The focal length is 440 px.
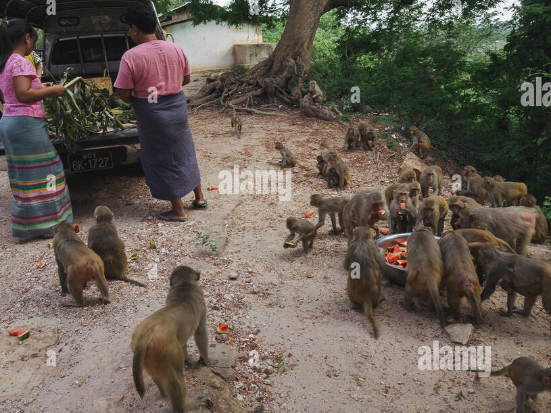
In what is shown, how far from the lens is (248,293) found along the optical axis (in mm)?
4941

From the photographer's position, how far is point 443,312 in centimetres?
451

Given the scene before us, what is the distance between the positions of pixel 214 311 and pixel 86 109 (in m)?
4.00

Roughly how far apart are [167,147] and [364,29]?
16342 millimetres

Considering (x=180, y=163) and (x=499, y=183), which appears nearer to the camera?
(x=180, y=163)

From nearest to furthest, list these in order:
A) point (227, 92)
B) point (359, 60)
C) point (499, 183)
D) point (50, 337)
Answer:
point (50, 337) < point (499, 183) < point (227, 92) < point (359, 60)

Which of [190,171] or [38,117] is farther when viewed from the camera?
[190,171]

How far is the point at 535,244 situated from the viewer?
6935 mm

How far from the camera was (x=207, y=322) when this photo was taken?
4376mm

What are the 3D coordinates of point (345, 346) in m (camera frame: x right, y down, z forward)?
(0.65, 1.30, 4.09)

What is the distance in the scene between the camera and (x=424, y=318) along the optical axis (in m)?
4.60

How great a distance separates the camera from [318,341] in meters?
4.15

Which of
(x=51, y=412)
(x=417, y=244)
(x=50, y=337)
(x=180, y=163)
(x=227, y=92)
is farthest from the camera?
(x=227, y=92)

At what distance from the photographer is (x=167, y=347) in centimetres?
283

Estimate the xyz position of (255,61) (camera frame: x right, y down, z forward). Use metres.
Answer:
(-1.38, -9.81, 30.06)

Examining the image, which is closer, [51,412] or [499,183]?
[51,412]

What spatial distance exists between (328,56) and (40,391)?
21613 millimetres

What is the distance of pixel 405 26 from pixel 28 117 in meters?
17.2

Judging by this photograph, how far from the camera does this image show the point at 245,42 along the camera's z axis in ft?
102

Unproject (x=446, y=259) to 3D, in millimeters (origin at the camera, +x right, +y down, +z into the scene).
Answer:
(1747, 551, 4595)

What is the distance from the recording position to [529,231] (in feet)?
19.2

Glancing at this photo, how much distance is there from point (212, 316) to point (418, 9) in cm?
1751

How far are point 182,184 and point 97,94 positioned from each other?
2073 millimetres
